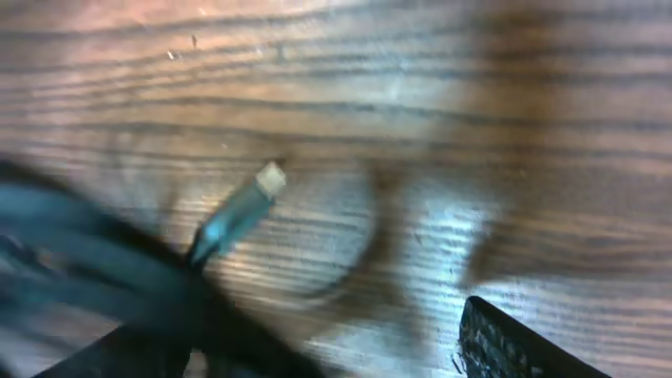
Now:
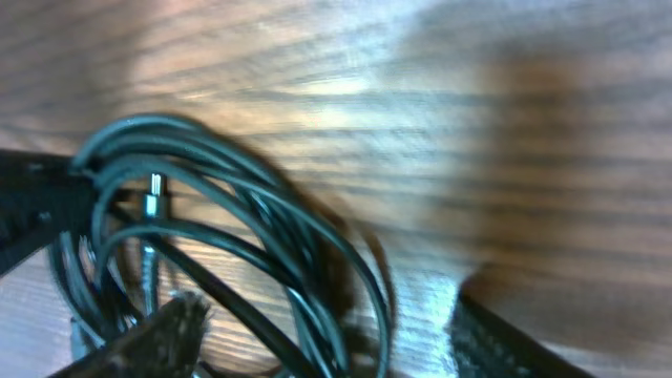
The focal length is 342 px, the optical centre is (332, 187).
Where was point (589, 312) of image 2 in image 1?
out of view
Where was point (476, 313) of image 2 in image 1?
on the gripper
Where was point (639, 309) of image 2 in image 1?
out of view
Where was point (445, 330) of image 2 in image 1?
moved
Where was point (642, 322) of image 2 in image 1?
out of view
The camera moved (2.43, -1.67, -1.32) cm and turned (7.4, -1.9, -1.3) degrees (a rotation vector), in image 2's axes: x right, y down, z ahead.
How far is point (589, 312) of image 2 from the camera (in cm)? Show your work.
In image 1: out of view, so can't triangulate
Estimated depth: about 8.5 cm
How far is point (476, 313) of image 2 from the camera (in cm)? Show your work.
In image 1: it moves with the camera, so can't triangulate
Estimated depth: about 8.1 cm
